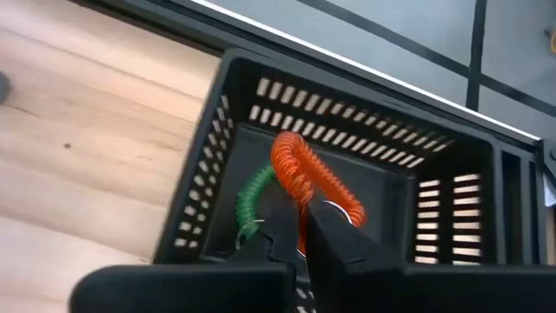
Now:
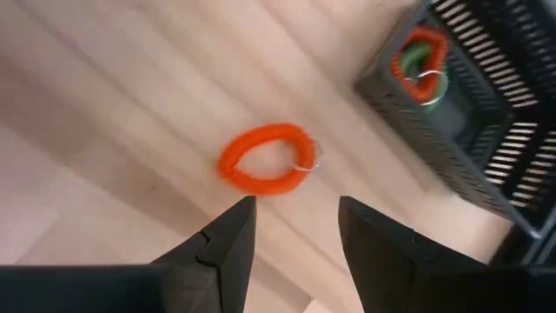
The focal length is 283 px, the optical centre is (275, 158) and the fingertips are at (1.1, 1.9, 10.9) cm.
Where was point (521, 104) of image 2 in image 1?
[413, 164]
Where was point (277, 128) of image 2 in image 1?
out of view
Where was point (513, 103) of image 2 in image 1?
[406, 165]
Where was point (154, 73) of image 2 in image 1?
out of view
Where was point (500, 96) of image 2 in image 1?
[389, 164]
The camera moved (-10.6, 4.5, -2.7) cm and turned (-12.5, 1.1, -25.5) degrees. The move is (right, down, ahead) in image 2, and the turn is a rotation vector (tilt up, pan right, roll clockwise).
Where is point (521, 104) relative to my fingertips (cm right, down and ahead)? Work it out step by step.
Same point in image 1: (413, 164)
Lens distortion: small
Corrected for the turn = (413, 164) rotated by (12.5, -1.1, 25.5) degrees = (404, 161)
Parallax in x = 404 - 521 = -117 px
Pixels from centre = 404 - 275 = 129 px
Depth = (focal length * move right - pixels from centre * move ahead) / parallax = (283 * (-10.6) - 129 * (-2.7)) / (-117) = (-2999.8 - (-348.3)) / (-117) = -2651.5 / (-117) = 22.7 cm
Right of the camera ≈ 20.0 cm
Down from the camera ≈ -4.3 cm
Offset = (right, down, depth) - fingertips = (20.0, -4.3, 22.7) - (1.1, 1.9, 10.9) = (18.9, -6.2, 11.8) cm
If I closed now, would that point be between the fingertips? no
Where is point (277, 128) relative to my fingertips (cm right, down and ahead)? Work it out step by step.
Same point in image 1: out of view, so can't triangulate
Estimated depth ≈ 17.1 cm
Right of the camera = (x - centre x) * depth / focal length = (277 - 275) * 17.1 / 283 = 0.1 cm
Down from the camera = (y - centre y) * depth / focal length = (128 - 158) * 17.1 / 283 = -1.8 cm
Offset = (right, down, depth) - fingertips = (0.1, -1.8, 17.1) - (1.1, 1.9, 10.9) = (-1.0, -3.7, 6.2) cm
If I closed now, would that point be between the fingertips? no
